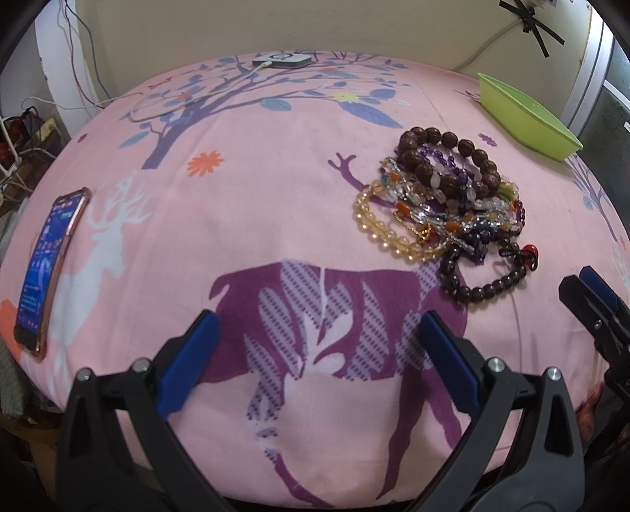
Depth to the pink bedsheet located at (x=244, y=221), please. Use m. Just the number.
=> 0.142
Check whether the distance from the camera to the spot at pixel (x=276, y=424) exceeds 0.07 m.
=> yes
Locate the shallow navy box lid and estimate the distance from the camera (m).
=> can't see any shallow navy box lid
